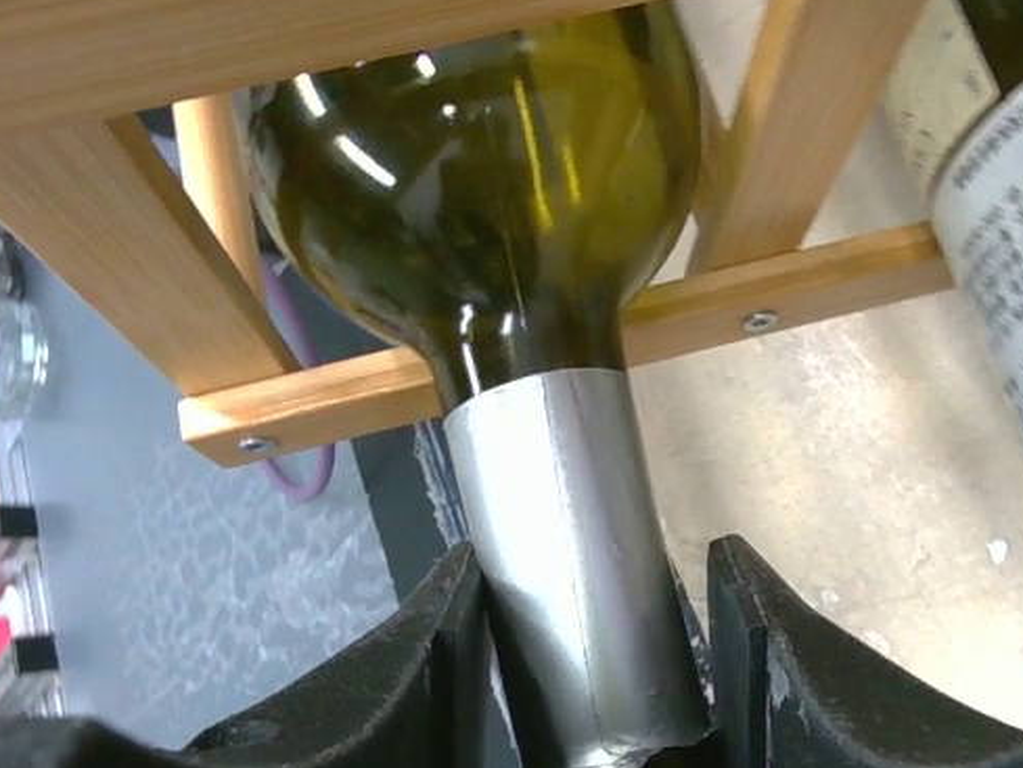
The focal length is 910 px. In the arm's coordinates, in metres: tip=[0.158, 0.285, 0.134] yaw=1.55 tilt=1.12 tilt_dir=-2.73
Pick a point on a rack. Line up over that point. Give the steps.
Rack: at (80, 34)
Spot straight below the gripper: (925, 537)
Gap right in the picture: about 0.016 m, ignoring height (the point only appears left of the landing spot because of the viewpoint)
Gap up in the picture: about 0.046 m
Picture right, in the arm's axes = (cos(yaw), sin(yaw)) = (cos(1.55), sin(1.55)) = (0.021, 1.000)
Picture up, in the arm's axes = (-sin(yaw), cos(yaw)) = (-1.000, 0.021)
Move = gap right * picture right + gap up * picture up = 0.016 * (0.021, 1.000) + 0.046 * (-1.000, 0.021) = (-0.046, 0.017) m
New position = tip + move = (0.158, 0.285) + (-0.046, 0.017) = (0.112, 0.302) m
Length of the move = sqrt((-0.046)^2 + 0.017^2) = 0.049 m
Lined up already (within 0.02 m)? 0.049 >= 0.02, so no
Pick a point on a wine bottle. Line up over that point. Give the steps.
Wine bottle: at (473, 170)
Spot straight below the gripper: (925, 537)
Gap right in the picture: about 0.007 m, ignoring height (the point only appears left of the landing spot because of the viewpoint)
Gap up in the picture: about 0.051 m
Picture right, in the arm's axes = (cos(yaw), sin(yaw)) = (cos(1.55), sin(1.55)) = (0.021, 1.000)
Picture up, in the arm's axes = (-sin(yaw), cos(yaw)) = (-1.000, 0.021)
Move = gap right * picture right + gap up * picture up = 0.007 * (0.021, 1.000) + 0.051 * (-1.000, 0.021) = (-0.051, 0.008) m
New position = tip + move = (0.158, 0.285) + (-0.051, 0.008) = (0.107, 0.293) m
Length of the move = sqrt((-0.051)^2 + 0.008^2) = 0.052 m
Lined up already (within 0.02 m)? 0.052 >= 0.02, so no
